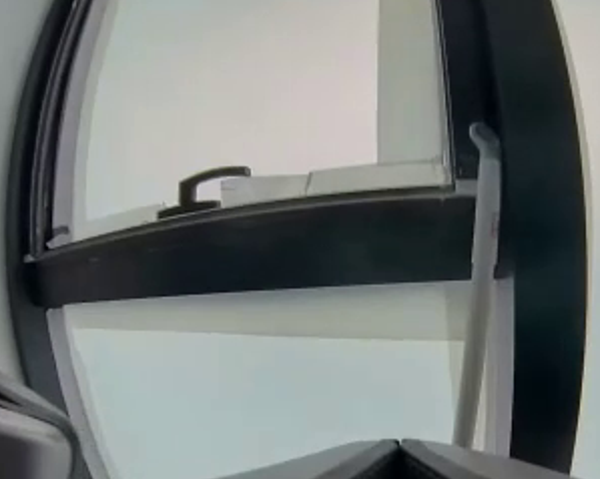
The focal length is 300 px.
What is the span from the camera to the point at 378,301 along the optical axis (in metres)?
0.364

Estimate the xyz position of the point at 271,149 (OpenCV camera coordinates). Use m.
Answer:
(-0.043, -0.131, 0.461)

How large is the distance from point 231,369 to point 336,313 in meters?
0.196

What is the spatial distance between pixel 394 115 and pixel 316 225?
191 millimetres

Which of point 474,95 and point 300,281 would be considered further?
point 300,281

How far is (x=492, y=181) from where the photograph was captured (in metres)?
0.240

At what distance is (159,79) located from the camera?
1.857ft

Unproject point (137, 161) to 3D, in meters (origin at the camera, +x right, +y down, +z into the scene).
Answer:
(-0.300, -0.146, 0.572)

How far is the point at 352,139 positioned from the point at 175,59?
15.27 inches

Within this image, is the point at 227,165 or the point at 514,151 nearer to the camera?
the point at 514,151

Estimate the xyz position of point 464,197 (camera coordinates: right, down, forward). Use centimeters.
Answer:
(16.0, -4.8, 27.7)

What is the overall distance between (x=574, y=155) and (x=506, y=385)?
236 mm

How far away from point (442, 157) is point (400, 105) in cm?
9.4

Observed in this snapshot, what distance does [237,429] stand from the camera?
1.473ft

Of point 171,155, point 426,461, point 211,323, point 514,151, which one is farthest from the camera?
point 171,155

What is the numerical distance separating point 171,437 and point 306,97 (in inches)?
24.53

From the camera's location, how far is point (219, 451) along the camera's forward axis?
46.6 centimetres

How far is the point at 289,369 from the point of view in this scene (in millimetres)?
413

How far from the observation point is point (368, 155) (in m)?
0.406

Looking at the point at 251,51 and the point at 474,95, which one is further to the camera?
the point at 251,51

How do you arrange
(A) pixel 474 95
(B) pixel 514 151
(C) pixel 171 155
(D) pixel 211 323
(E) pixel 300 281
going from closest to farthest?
(B) pixel 514 151, (A) pixel 474 95, (E) pixel 300 281, (D) pixel 211 323, (C) pixel 171 155

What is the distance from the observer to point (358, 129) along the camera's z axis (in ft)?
1.355

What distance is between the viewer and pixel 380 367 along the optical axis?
14.10 inches
